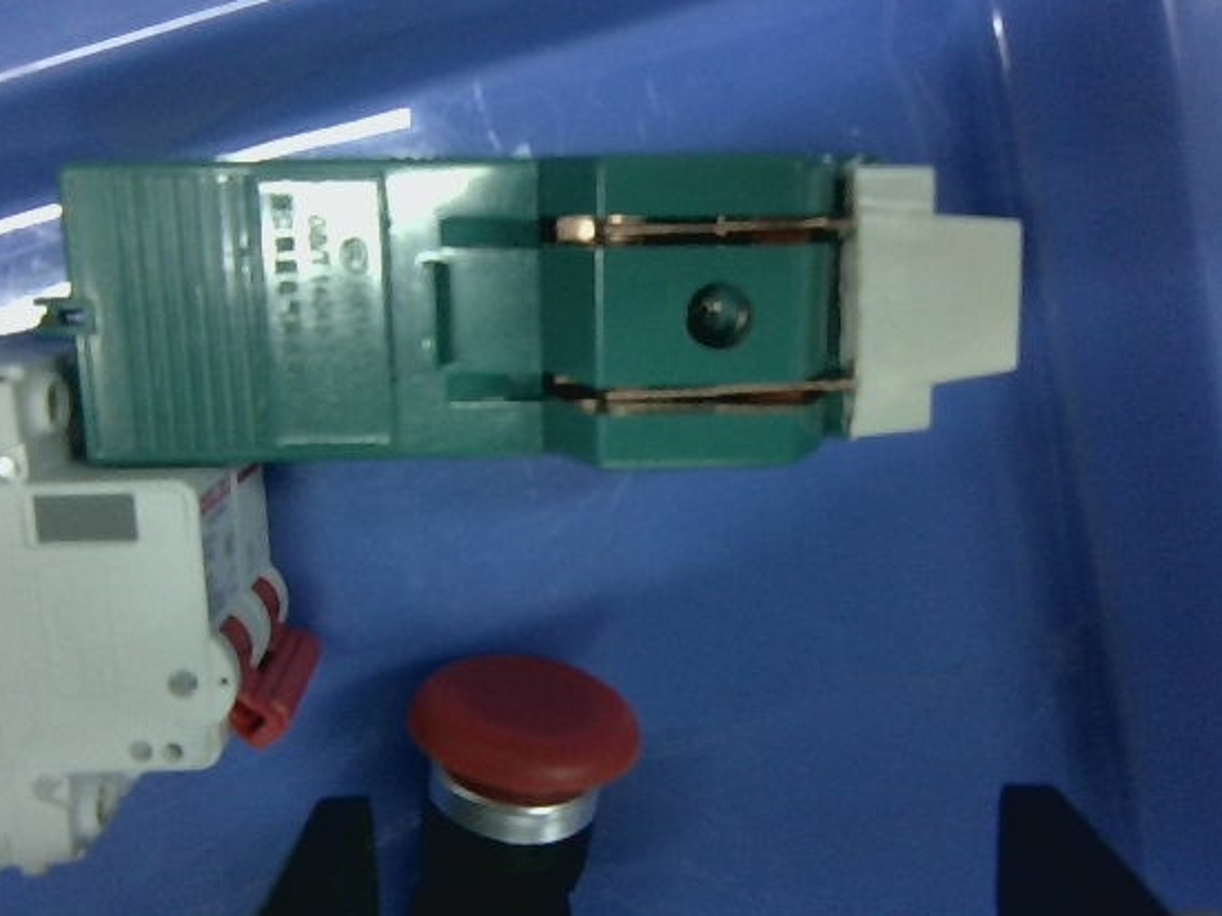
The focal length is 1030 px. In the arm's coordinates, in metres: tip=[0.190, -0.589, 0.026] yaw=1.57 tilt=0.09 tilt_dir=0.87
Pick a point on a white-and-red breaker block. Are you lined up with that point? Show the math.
White-and-red breaker block: at (60, 644)
Spot straight below the gripper: (650, 711)
Gap right in the picture ≈ -0.089 m
Gap up in the picture ≈ 0.032 m
Picture right, in the arm's axes = (cos(yaw), sin(yaw)) = (cos(1.57), sin(1.57)) = (0.001, 1.000)
Picture up, in the arm's axes = (-sin(yaw), cos(yaw)) = (-1.000, 0.001)
Move = gap right × picture right + gap up × picture up = -0.089 × (0.001, 1.000) + 0.032 × (-1.000, 0.001) = (-0.032, -0.089) m
Goal = tip + move = (0.190, -0.589) + (-0.032, -0.089) = (0.158, -0.678) m
Length of the move = √((-0.032)² + (-0.089)²) = 0.095 m
Lined up (within 0.02 m)? 0.095 ≥ 0.02, so no
